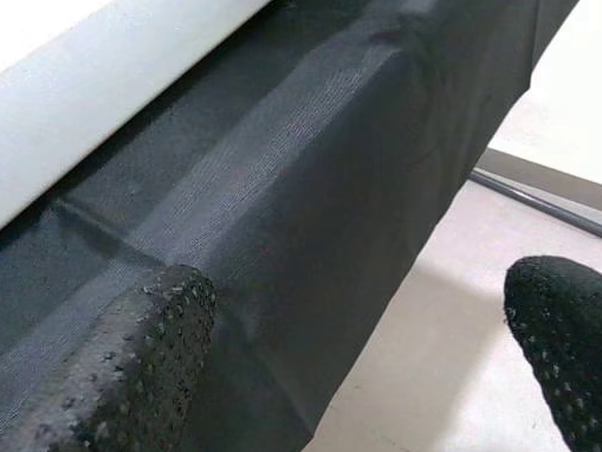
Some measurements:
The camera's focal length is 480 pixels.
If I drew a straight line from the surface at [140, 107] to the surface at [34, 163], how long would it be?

Close to 0.043 metres.

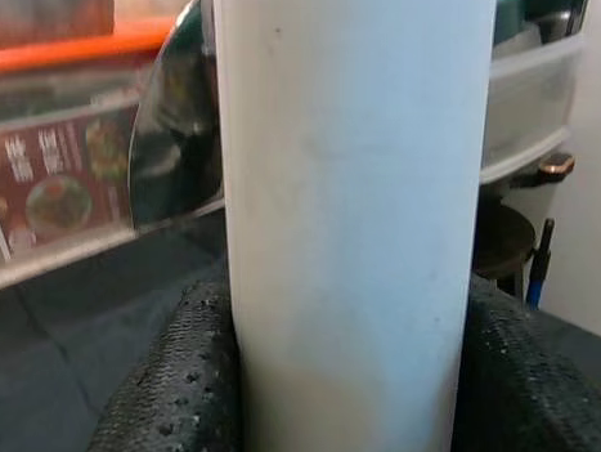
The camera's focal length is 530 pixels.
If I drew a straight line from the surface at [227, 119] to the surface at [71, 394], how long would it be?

Close to 0.475 metres.

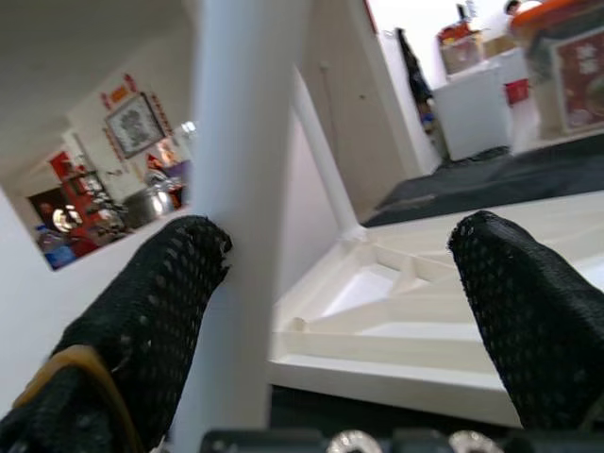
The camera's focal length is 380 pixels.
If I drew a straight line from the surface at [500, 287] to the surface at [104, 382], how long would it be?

Close to 0.073 metres.

